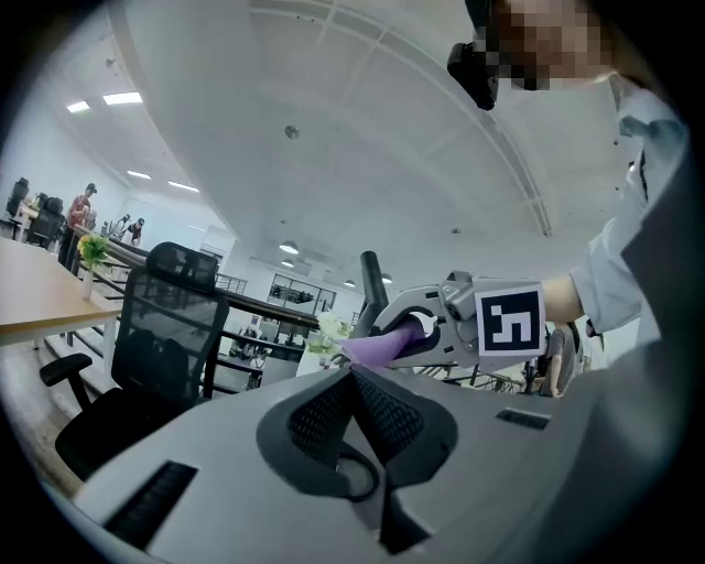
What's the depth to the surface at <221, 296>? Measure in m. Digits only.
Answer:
0.62
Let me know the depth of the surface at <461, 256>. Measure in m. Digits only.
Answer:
4.06
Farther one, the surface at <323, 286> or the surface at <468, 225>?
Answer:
surface at <323, 286>
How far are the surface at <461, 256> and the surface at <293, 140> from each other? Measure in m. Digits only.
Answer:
4.68
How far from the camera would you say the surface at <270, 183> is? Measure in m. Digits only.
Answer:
3.09
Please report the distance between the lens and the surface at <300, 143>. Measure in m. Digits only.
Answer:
2.21
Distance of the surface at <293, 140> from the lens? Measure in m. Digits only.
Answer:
2.15
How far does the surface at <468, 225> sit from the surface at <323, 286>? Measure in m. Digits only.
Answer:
6.09
